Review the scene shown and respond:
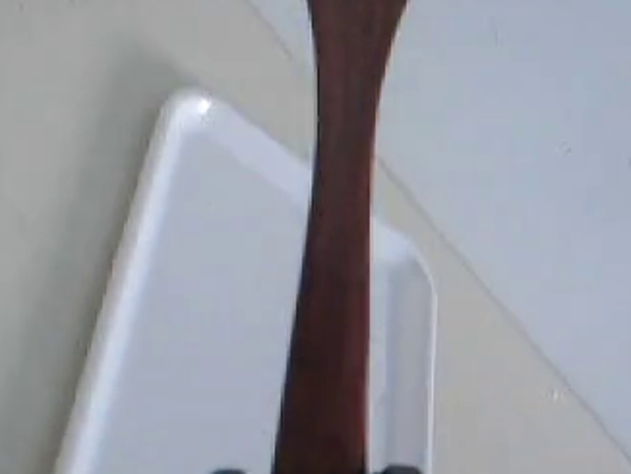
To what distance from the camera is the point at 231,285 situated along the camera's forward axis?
1.489 ft

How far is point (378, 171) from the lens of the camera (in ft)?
1.92

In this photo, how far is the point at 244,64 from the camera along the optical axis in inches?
21.09

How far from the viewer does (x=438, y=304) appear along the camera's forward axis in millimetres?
573

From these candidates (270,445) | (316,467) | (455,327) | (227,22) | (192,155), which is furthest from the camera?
(455,327)

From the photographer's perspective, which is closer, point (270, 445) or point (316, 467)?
point (316, 467)

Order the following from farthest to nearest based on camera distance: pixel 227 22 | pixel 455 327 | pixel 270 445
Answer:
pixel 455 327
pixel 227 22
pixel 270 445

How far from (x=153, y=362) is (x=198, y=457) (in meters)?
0.04

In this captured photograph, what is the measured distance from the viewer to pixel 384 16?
0.13 metres

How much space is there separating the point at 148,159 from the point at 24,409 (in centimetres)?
13.7

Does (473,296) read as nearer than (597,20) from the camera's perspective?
No

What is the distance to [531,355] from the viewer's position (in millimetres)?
628

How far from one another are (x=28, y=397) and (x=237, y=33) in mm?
263

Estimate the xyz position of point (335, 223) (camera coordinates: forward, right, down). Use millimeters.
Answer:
(114, 2, -2)

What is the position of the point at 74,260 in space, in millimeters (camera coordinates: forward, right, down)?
(396, -100, 10)

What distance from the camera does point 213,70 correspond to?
514 millimetres

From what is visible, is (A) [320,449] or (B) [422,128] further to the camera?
(B) [422,128]

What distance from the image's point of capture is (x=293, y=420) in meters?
0.10

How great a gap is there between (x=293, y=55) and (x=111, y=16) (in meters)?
0.13

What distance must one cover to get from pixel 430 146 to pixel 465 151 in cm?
2.1

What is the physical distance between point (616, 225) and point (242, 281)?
0.23 meters

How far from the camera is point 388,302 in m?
0.54

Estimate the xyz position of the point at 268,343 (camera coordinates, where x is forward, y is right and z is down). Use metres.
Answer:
(0.455, -0.023, 0.051)
